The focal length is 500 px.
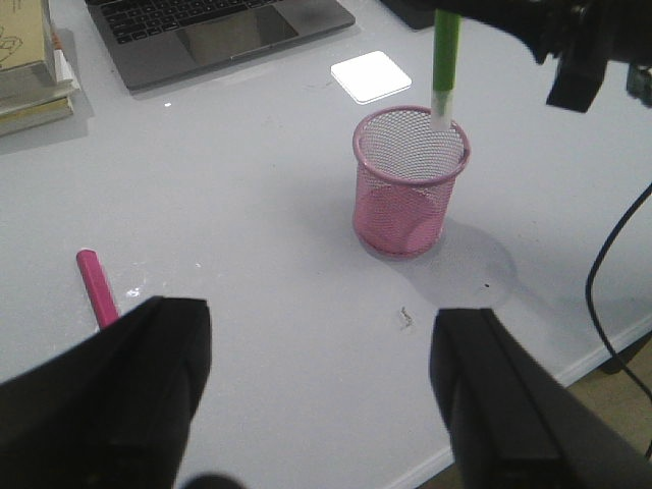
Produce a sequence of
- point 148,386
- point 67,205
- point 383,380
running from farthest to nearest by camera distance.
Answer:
point 67,205, point 383,380, point 148,386

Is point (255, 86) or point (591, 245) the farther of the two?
point (255, 86)

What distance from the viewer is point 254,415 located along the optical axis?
0.351 metres

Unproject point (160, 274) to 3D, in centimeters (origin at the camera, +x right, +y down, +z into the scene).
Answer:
(-14.0, 4.4, 42.2)

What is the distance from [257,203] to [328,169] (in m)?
0.080

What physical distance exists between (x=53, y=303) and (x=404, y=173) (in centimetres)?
31.2

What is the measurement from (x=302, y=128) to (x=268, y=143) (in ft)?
0.134

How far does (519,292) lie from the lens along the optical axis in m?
0.411

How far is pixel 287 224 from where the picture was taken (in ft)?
1.491

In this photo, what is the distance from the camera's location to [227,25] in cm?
64.1

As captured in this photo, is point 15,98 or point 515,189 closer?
point 515,189

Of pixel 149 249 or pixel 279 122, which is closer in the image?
pixel 149 249

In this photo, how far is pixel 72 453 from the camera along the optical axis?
7.0 centimetres

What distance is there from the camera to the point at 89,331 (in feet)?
1.276

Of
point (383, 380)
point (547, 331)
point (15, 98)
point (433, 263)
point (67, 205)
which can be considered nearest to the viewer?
point (383, 380)

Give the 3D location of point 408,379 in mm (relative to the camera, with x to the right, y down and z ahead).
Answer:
(59, 115, 367)

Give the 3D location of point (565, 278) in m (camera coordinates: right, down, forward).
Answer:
(0.200, 0.047, 0.421)

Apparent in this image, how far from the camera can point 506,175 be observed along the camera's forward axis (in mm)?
492

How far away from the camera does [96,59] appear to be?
0.613 m

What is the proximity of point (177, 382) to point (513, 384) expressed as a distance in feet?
0.188

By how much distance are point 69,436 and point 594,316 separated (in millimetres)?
407

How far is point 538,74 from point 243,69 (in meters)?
0.349

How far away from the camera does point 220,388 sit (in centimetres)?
36.2
